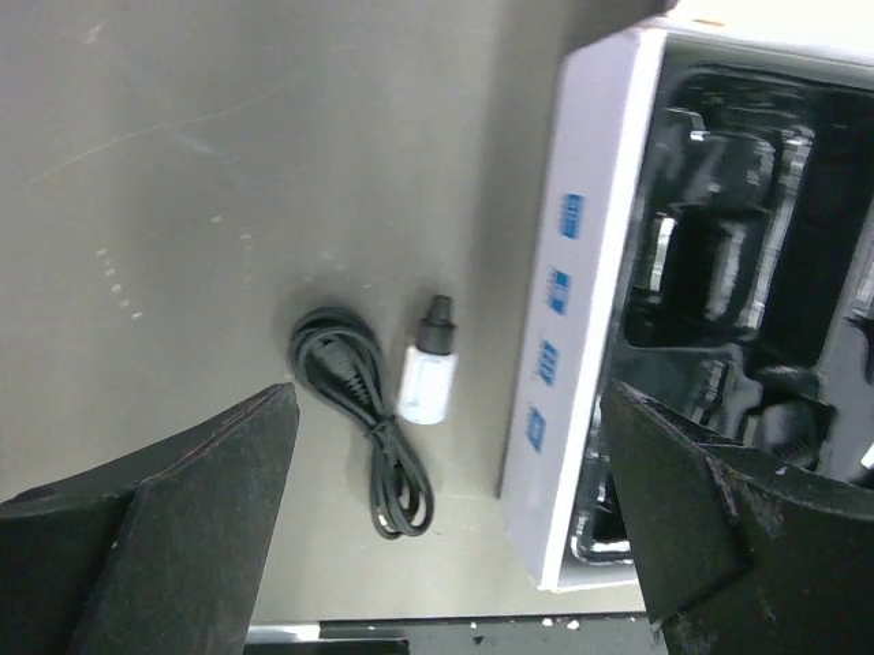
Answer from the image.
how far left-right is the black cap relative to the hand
0.005 m to the left.

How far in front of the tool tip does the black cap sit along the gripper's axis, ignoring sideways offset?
~0.055 m.

